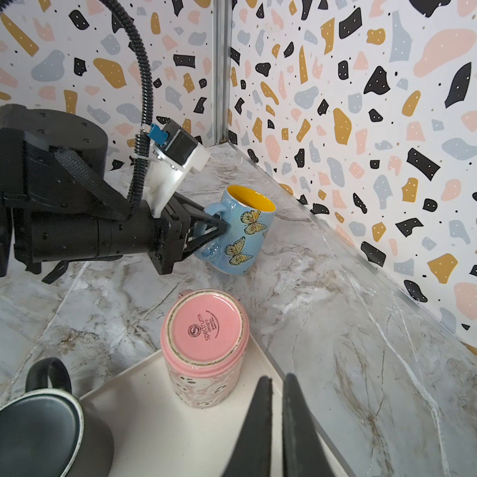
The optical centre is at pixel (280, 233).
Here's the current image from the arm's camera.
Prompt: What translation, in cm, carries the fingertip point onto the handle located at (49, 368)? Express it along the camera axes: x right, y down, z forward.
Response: -21.6, 6.7, 16.0

